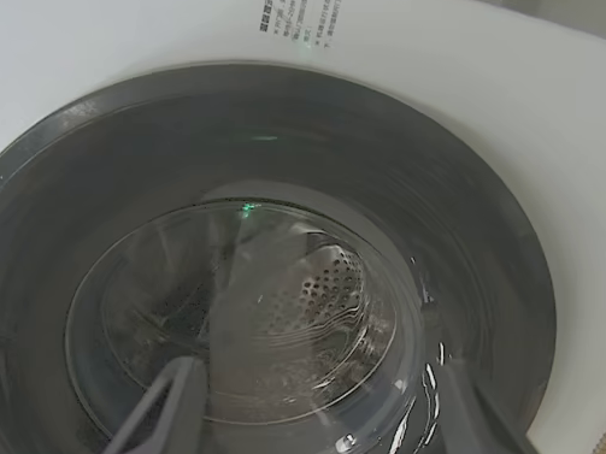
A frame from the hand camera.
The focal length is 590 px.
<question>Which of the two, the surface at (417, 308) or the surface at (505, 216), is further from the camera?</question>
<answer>Probably the surface at (417, 308).</answer>
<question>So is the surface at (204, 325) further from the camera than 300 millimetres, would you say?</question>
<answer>yes</answer>
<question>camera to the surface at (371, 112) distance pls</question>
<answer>Its depth is about 383 millimetres.</answer>
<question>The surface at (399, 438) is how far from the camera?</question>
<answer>Its depth is about 534 millimetres.</answer>
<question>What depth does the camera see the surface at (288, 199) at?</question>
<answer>Roughly 435 millimetres from the viewpoint.</answer>
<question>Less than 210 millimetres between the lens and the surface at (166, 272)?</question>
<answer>no</answer>
